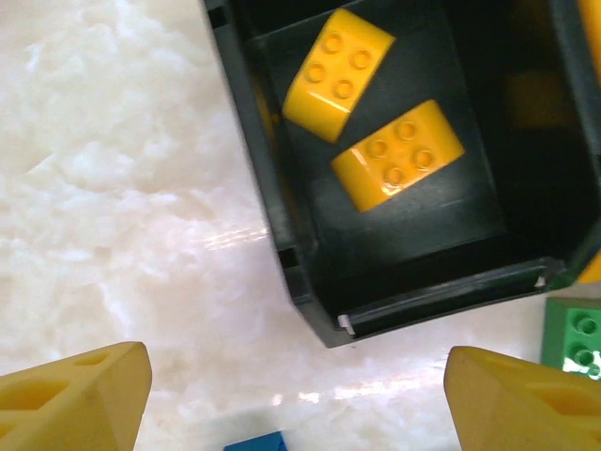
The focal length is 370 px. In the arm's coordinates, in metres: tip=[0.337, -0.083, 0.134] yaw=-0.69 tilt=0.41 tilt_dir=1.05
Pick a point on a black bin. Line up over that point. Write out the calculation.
Black bin: pixel (276, 232)
Spot straight below the gripper: (306, 313)
Gap right in the picture ≈ -0.011 m
Gap up in the picture ≈ 0.030 m
Picture right, in the arm's axes = (cos(yaw), sin(yaw)) = (cos(-0.69), sin(-0.69)) = (0.771, -0.637)
Picture up, in the arm's axes = (-sin(yaw), cos(yaw)) = (0.637, 0.771)
Move = gap right · picture right + gap up · picture up = -0.011 · (0.771, -0.637) + 0.030 · (0.637, 0.771) = (0.011, 0.030) m
New position = tip + move = (0.337, -0.083) + (0.011, 0.030) = (0.348, -0.053) m
Distance to move = √(0.011² + 0.030²) = 0.032 m
Lined up before moving (within 0.02 m)? 0.032 ≥ 0.02, so no
